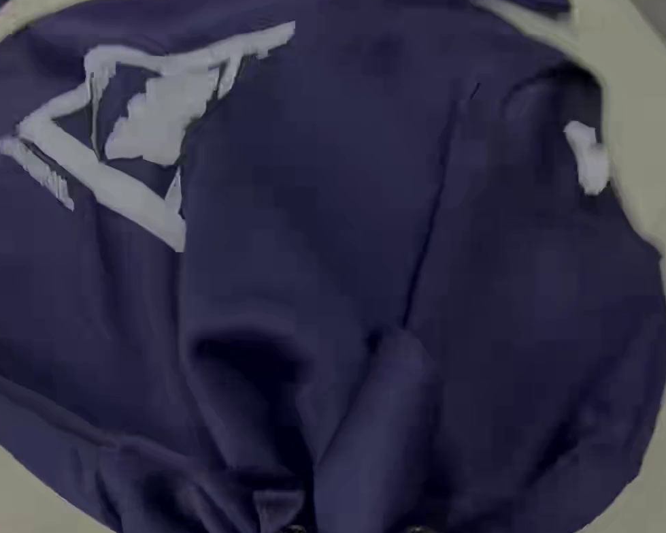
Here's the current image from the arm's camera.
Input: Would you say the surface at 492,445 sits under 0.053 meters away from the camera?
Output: no
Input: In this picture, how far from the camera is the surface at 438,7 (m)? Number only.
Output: 0.196
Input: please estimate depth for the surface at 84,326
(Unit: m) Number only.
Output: 0.156
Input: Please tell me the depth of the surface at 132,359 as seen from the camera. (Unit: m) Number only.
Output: 0.150
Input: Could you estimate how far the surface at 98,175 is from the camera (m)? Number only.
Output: 0.172
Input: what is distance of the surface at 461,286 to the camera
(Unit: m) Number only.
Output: 0.145
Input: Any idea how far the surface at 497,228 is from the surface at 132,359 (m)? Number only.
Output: 0.165
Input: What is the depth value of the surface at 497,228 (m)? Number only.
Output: 0.153
